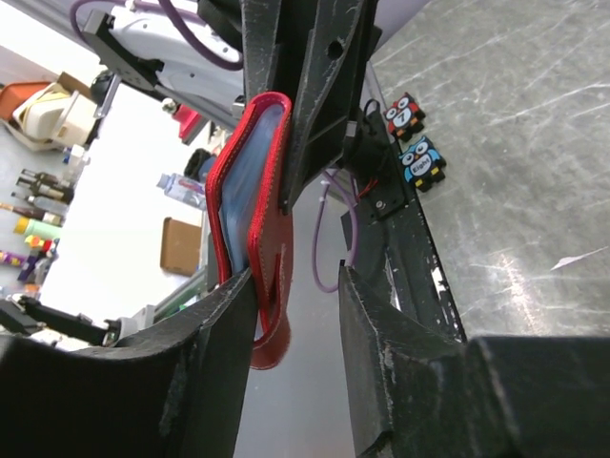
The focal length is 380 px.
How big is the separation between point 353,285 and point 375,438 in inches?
2.06

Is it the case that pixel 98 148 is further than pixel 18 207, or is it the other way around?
pixel 98 148

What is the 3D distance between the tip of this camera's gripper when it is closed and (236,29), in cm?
20.9

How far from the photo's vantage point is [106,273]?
223.0 cm

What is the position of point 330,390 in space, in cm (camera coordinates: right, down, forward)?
(2.4, 21.5, 49.1)

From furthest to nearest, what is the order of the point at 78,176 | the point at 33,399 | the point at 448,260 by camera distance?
the point at 78,176 → the point at 448,260 → the point at 33,399

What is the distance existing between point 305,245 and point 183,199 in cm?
34.3

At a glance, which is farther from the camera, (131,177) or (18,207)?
(131,177)

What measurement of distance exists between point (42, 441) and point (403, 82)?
0.649m

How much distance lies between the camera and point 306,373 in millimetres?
533

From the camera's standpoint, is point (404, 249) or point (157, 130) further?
point (157, 130)

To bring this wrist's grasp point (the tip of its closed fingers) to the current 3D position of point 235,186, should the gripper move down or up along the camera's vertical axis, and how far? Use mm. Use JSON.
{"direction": "up", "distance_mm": 32}

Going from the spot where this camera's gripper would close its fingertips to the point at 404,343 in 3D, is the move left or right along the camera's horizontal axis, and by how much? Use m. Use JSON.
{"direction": "right", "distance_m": 0.024}

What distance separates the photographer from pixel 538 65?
0.438 metres

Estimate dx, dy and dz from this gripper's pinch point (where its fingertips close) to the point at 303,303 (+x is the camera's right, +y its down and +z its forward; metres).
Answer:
(-0.008, 0.103, 0.442)

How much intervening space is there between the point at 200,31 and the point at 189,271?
2.426 m

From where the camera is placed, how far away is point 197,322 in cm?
8.8

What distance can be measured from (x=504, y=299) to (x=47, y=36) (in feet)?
10.530

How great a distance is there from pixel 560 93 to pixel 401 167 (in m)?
0.204

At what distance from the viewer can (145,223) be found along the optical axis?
2554 millimetres

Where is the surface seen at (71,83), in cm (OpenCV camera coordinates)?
(-166.3, -98.9, 255.4)

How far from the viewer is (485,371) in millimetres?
32

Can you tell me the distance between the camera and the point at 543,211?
37.7cm

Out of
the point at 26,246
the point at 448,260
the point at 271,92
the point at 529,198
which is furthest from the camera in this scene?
the point at 26,246

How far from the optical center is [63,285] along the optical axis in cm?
204.5

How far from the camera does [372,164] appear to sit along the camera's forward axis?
0.541 metres

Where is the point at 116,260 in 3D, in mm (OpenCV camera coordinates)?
(-1212, 204, 2309)
